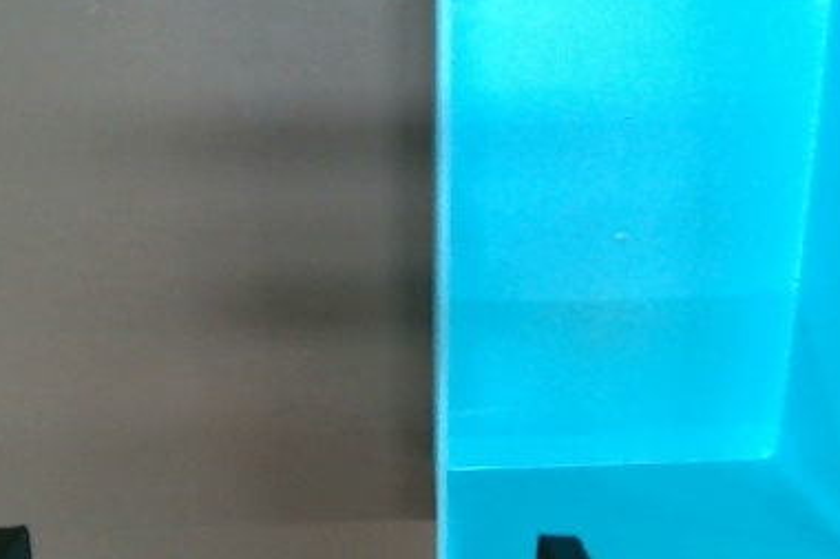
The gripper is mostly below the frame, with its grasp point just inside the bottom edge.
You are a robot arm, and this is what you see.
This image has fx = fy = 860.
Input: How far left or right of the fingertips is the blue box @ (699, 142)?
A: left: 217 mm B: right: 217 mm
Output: B: right: 217 mm
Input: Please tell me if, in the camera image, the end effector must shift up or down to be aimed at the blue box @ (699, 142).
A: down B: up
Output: B: up
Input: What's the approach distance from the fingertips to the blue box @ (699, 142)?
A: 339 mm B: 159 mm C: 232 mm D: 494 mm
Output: A: 339 mm
